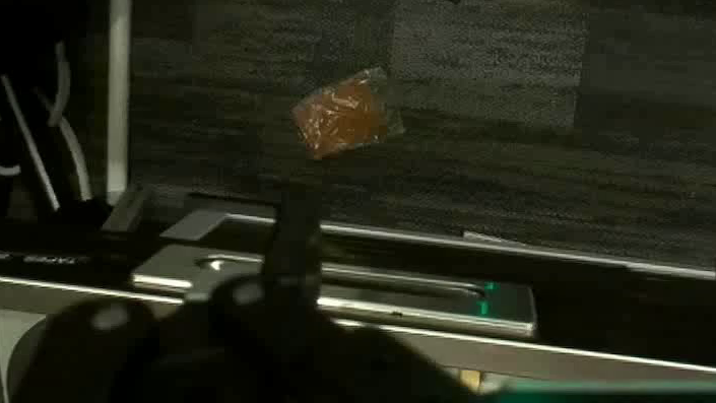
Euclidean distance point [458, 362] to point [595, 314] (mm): 82
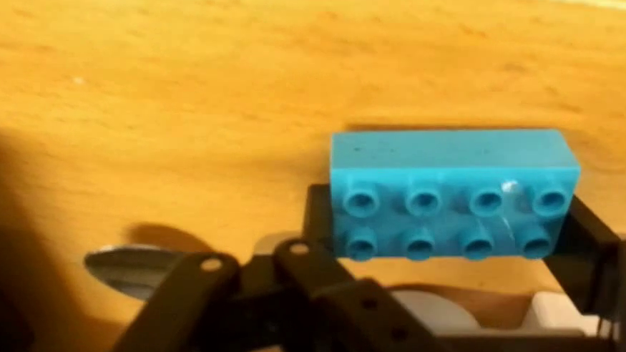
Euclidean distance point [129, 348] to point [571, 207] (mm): 117
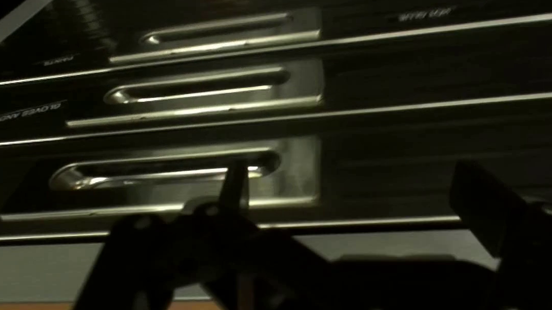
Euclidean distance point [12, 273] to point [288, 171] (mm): 164
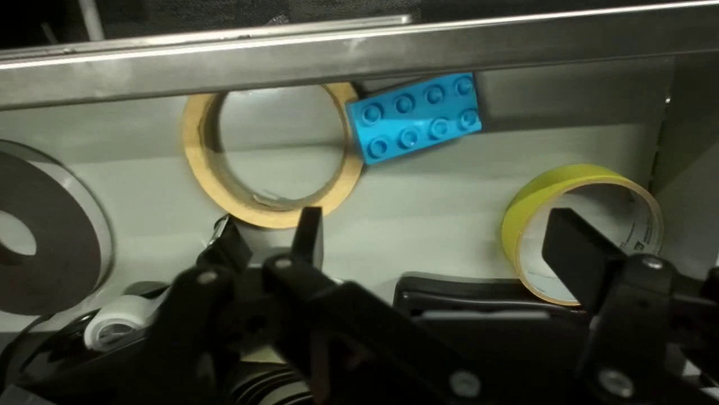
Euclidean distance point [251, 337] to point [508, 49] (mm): 155
